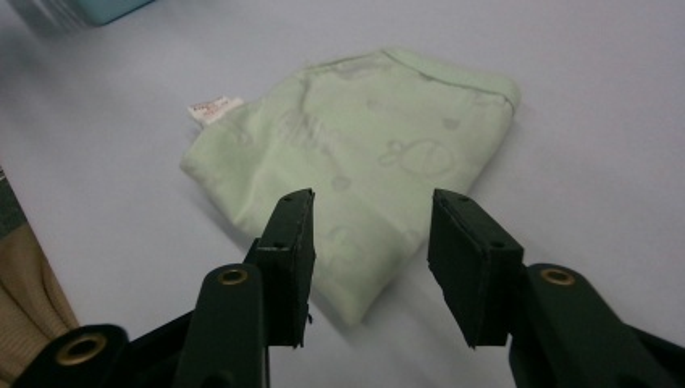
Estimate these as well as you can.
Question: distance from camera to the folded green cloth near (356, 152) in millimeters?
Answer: ~166 mm.

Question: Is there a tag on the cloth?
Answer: Yes, a small white tag sticks out from its left side.

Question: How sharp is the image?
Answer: Slightly soft and grainy

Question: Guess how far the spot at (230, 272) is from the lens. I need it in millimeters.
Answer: ~69 mm.

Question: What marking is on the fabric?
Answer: It has a faint grey print of outlined shapes and small spots.

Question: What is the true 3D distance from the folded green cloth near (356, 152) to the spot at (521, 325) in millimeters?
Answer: ~111 mm.

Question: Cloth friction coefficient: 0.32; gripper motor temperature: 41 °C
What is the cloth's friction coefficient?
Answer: 0.32

